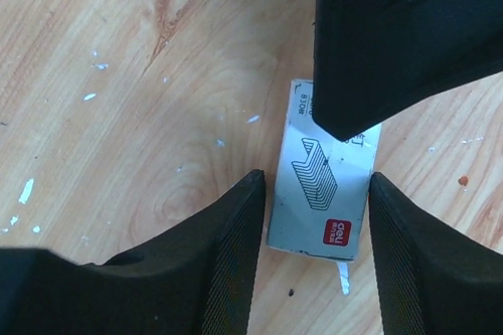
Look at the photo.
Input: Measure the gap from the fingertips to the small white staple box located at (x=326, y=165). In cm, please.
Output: 1.4 centimeters.
